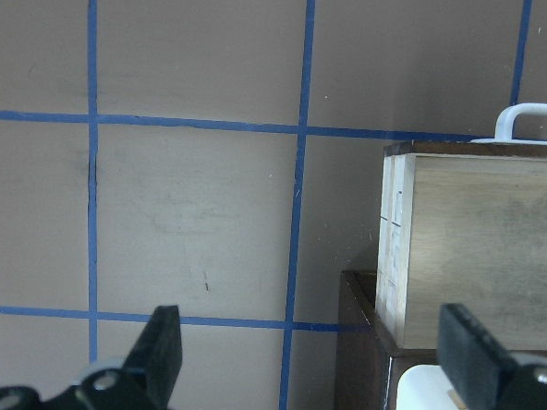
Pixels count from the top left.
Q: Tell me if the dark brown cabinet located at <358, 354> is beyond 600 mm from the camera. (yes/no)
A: no
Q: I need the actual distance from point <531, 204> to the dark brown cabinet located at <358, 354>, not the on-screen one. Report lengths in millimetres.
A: 210 mm
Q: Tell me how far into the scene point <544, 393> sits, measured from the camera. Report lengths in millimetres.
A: 89 mm
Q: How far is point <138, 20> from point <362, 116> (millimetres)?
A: 274 mm
